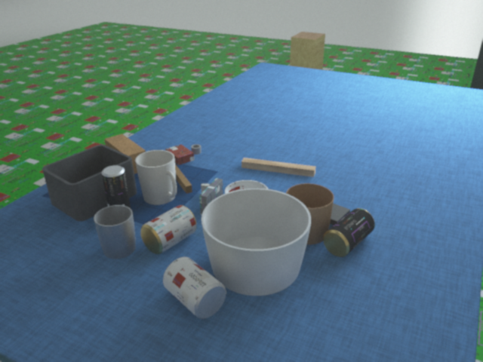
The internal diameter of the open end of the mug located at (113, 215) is 3 inches.
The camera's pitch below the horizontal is 30 deg.
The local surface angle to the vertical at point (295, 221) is 7 deg.
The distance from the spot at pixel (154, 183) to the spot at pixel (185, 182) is 5 inches.
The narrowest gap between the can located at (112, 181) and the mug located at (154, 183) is 2 inches.
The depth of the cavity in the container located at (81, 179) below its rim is 4 inches.
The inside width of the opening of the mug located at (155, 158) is 4 inches.
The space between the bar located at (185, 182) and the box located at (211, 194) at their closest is 3 inches.
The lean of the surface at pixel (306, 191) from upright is 2 deg.
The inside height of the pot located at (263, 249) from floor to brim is 5 inches.
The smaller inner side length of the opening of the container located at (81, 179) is 5 inches.
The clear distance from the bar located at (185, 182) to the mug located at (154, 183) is 1 inch.
